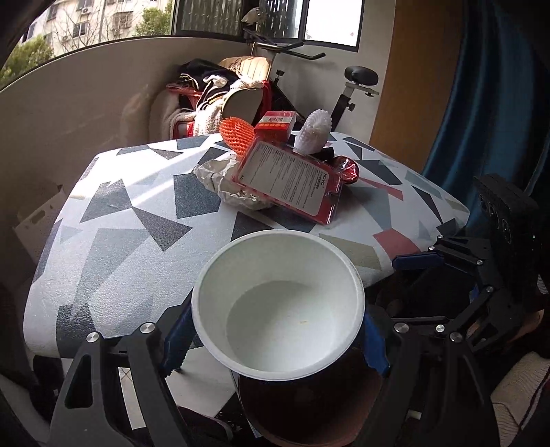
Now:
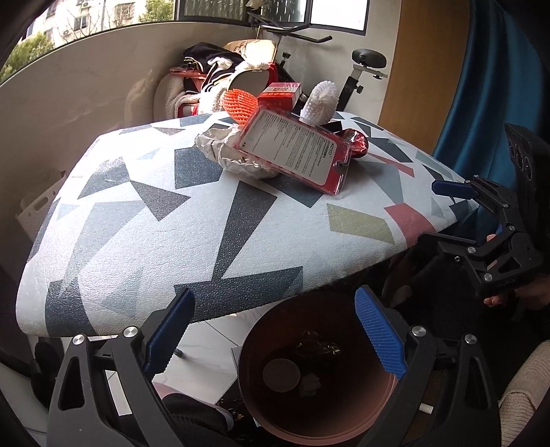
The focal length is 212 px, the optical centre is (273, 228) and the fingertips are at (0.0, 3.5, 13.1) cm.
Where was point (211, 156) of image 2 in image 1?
[210, 188]
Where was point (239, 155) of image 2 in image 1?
[237, 188]
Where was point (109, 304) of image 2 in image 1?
[123, 330]
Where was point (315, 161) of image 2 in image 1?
[308, 192]
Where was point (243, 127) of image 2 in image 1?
[240, 159]
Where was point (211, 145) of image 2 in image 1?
[211, 178]
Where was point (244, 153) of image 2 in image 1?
[242, 186]
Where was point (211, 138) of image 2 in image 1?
[210, 171]
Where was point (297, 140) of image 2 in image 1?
[291, 173]
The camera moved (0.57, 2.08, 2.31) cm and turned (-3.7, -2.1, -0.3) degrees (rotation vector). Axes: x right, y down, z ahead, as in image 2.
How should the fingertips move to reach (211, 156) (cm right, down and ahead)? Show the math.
Match in image 1: (210, 188)
Lens distortion: too large to triangulate
Depth by eye: about 27.2 cm
Right of the camera: about -8.6 cm
Down from the camera: about -9.9 cm
Offset = (right, down, depth) - fingertips = (-8.6, -9.9, 27.2) - (0.0, 3.5, 13.1) = (-8.6, -13.4, 14.1) cm
Between the fingers? no
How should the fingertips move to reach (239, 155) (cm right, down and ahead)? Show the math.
Match in image 1: (237, 188)
Lens distortion: too large to triangulate
Depth by eye: about 26.4 cm
Right of the camera: about -4.6 cm
Down from the camera: about -9.6 cm
Offset = (right, down, depth) - fingertips = (-4.6, -9.6, 26.4) - (0.0, 3.5, 13.1) = (-4.6, -13.1, 13.3) cm
Between the fingers? no
